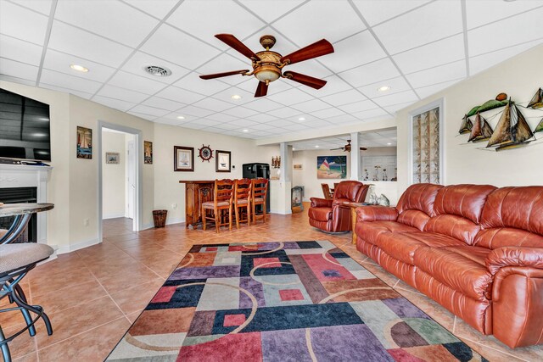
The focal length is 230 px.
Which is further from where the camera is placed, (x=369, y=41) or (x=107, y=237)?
(x=107, y=237)

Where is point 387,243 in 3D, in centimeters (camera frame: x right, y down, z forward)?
(123, 67, 244)

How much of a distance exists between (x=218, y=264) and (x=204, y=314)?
1.06m

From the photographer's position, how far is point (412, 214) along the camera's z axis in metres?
2.99

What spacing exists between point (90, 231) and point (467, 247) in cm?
510

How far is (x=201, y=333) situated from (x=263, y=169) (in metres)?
5.62

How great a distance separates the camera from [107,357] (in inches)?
54.1

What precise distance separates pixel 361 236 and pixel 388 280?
70cm

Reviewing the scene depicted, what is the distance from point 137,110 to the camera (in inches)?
173

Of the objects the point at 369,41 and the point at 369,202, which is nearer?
the point at 369,41

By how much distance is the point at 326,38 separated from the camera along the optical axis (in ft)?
6.93

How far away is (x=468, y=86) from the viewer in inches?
117

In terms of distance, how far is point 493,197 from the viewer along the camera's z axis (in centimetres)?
218

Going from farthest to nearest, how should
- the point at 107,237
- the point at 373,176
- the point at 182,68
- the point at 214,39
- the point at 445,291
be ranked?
the point at 373,176 → the point at 107,237 → the point at 182,68 → the point at 214,39 → the point at 445,291

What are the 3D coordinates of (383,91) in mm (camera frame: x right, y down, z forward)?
(1689, -1339, 3447)

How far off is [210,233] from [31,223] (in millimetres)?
2527

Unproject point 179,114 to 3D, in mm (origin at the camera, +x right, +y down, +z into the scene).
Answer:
(-1846, -1344, 4602)

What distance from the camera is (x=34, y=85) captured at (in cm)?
310

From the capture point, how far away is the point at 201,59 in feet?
8.12

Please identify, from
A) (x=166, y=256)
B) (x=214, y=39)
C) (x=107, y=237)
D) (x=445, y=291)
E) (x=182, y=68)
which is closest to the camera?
(x=445, y=291)

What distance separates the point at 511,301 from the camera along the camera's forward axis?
136cm

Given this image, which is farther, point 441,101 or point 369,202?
point 369,202

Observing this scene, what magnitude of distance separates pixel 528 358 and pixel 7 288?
318cm
